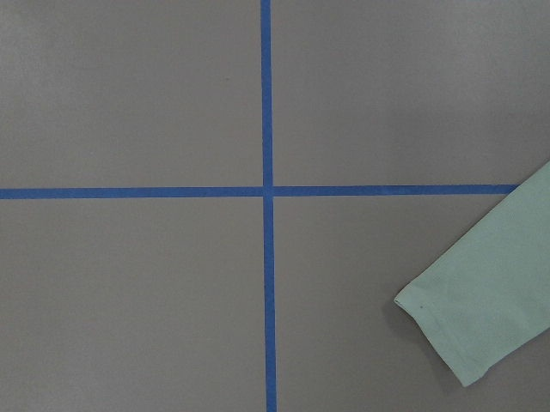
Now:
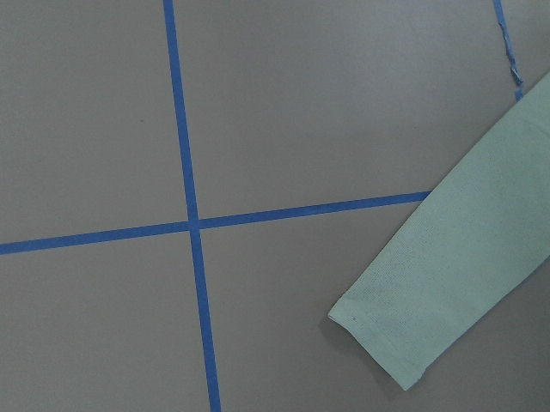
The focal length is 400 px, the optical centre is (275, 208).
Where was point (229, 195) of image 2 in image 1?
[307, 165]
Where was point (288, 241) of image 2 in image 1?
[361, 219]
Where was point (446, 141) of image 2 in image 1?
[543, 133]
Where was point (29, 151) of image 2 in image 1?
[115, 99]
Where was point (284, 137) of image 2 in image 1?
[370, 111]
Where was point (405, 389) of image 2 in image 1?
[464, 385]
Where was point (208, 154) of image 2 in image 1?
[289, 121]
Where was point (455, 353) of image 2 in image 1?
[522, 356]
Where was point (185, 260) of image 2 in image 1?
[255, 225]
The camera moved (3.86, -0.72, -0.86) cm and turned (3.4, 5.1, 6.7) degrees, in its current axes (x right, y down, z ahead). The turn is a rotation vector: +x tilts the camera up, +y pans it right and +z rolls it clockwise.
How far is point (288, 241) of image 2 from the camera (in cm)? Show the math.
In image 1: (361, 219)
Lens distortion: small
Corrected for the turn = (361, 219) rotated by (-3.4, -5.1, -6.7) degrees = (327, 234)
Parallax in x = 327 - 288 = 39 px
Pixels from centre = 327 - 275 = 52 px
Depth = (focal length * move right - pixels from centre * move ahead) / parallax = (400 * 3.86 - 52 * (-0.86)) / 39 = (1544 - (-44.72)) / 39 = 1588.72 / 39 = 40.7 cm
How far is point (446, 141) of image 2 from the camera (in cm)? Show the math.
In image 1: (543, 133)
Lens distortion: small
Corrected for the turn = (543, 133) rotated by (-3.4, -5.1, -6.7) degrees = (483, 134)
Parallax in x = 483 - 446 = 37 px
Pixels from centre = 483 - 275 = 208 px
Depth = (focal length * move right - pixels from centre * move ahead) / parallax = (400 * 3.86 - 208 * (-0.86)) / 37 = (1544 - (-178.88)) / 37 = 1722.88 / 37 = 46.6 cm
